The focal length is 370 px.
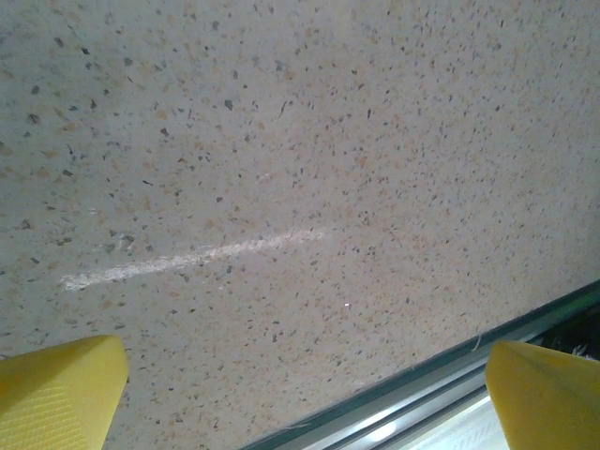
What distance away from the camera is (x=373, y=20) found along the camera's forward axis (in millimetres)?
167

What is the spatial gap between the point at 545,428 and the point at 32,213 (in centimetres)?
15.9

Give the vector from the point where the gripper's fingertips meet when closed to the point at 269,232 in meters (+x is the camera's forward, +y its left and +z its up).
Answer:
(0.084, 0.016, 0.031)

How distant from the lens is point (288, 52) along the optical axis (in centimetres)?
15.3

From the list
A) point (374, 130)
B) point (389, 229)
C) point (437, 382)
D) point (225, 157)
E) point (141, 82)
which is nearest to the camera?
point (141, 82)

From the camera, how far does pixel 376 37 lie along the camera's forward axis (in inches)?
6.74

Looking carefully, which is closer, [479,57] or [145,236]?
[145,236]

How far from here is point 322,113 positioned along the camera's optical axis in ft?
0.559

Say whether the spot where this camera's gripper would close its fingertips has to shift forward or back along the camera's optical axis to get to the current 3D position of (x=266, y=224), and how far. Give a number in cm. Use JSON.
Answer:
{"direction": "forward", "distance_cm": 8.2}

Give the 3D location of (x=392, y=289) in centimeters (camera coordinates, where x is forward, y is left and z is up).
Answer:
(23.7, -6.0, -4.2)

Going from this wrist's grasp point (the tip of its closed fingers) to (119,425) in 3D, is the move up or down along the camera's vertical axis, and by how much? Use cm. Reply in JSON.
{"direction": "down", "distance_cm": 6.1}

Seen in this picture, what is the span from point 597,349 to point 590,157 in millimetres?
251

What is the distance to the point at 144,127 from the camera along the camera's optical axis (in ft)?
0.445

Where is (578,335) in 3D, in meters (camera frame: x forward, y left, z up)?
(0.415, -0.321, -0.127)

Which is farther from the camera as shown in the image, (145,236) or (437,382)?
(437,382)

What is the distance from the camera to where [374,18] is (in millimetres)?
167

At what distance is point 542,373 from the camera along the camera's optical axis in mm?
72

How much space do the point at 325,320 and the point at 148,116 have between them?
0.476 ft

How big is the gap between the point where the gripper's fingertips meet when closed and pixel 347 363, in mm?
160

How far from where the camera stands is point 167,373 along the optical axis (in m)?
0.175

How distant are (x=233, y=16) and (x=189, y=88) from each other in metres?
0.032

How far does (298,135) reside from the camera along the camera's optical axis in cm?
16.8

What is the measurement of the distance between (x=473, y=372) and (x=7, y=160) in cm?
37.4

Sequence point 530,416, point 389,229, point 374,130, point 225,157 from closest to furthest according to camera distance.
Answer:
point 530,416, point 225,157, point 374,130, point 389,229

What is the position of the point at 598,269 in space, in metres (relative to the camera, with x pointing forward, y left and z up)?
(0.404, -0.335, -0.050)

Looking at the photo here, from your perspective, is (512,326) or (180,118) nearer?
(180,118)

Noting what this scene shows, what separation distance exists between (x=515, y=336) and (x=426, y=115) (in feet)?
0.884
